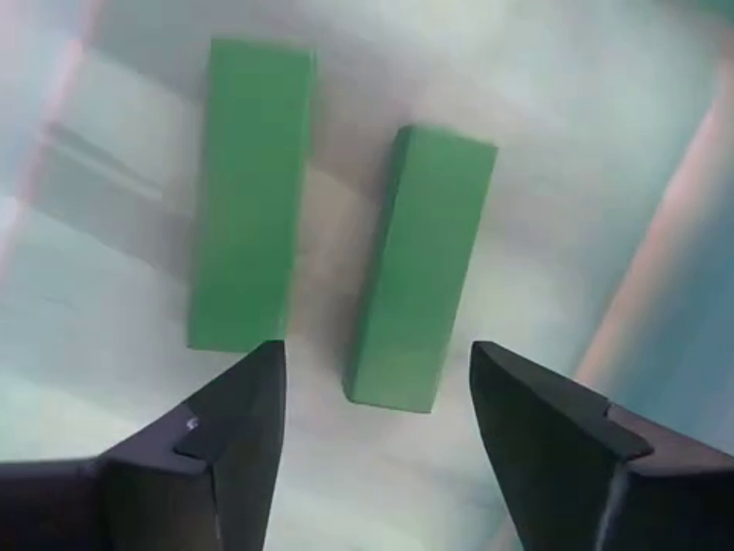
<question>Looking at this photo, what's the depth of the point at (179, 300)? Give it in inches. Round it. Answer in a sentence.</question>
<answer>It's 5 inches away.</answer>
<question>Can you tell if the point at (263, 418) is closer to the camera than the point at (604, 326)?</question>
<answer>yep</answer>
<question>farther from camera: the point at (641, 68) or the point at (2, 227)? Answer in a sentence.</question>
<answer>I'd go with the point at (641, 68).</answer>
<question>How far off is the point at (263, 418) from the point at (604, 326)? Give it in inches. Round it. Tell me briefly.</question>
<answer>Best guess: 5 inches.</answer>
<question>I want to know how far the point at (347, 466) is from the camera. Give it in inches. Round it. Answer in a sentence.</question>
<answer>That's 6 inches.</answer>
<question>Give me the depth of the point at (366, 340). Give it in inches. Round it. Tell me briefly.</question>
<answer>5 inches or so.</answer>
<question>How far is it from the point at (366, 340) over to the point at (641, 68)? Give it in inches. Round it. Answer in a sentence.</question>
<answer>They're about 5 inches apart.</answer>
